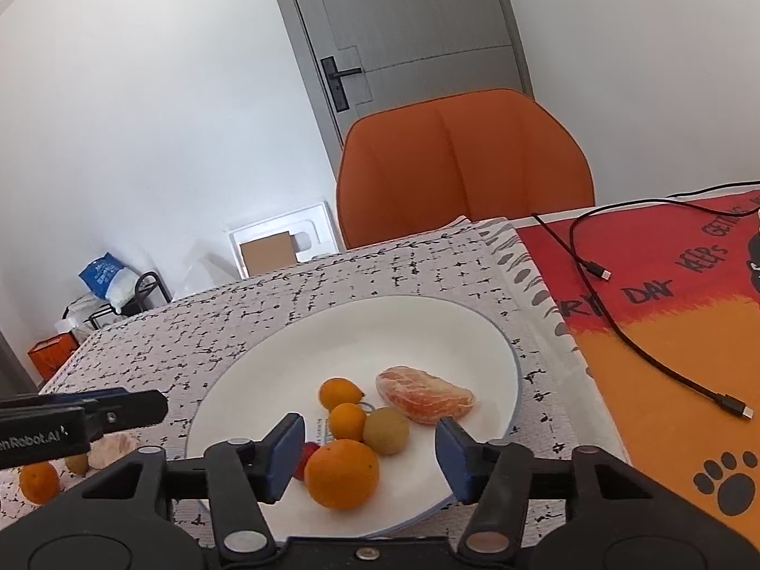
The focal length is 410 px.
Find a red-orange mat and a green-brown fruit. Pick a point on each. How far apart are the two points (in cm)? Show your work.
Red-orange mat: pixel (687, 346), depth: about 22.0 cm
Green-brown fruit: pixel (386, 430), depth: about 21.4 cm
Difference across the image: about 21.4 cm
Depth difference = 22.0 - 21.4 = 0.6 cm
Total distance = sqrt(difference across the image^2 + depth difference^2) = sqrt(21.4^2 + 0.6^2) = 21.4 cm
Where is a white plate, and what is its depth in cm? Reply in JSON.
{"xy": [466, 330], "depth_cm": 25.6}
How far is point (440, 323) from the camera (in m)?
0.273
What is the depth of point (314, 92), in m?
1.388
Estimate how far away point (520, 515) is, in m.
0.063
